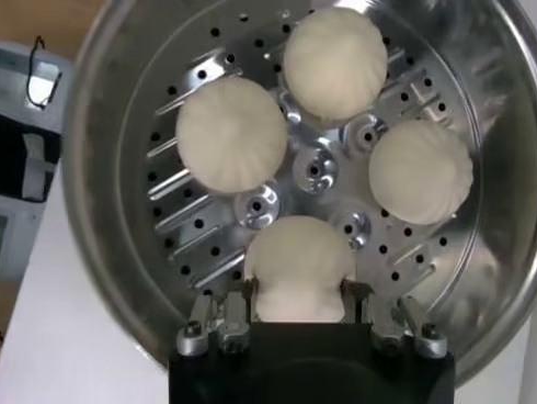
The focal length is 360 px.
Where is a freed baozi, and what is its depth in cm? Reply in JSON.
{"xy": [230, 124], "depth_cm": 21.6}
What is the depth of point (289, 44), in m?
0.253
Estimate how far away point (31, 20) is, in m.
1.061
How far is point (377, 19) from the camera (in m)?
0.285
